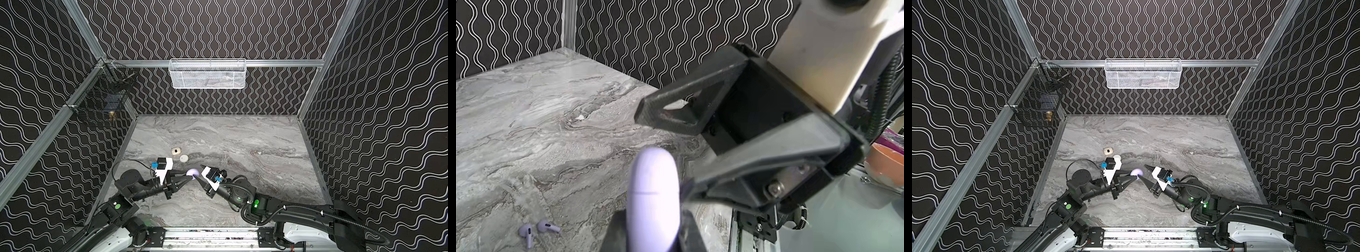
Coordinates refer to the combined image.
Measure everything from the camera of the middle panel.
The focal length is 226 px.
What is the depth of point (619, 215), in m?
0.088
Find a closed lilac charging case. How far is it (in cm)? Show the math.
Location: (653, 211)
Opposite edges: (626, 215), (680, 215)
Size in the image = 680 - 626 = 54 px
Real size: about 1.9 cm
Distance = focal length * real size / size in the image = 226 * 1.9 / 54 = 8.0 cm
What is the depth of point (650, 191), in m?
0.081
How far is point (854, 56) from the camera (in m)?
0.115
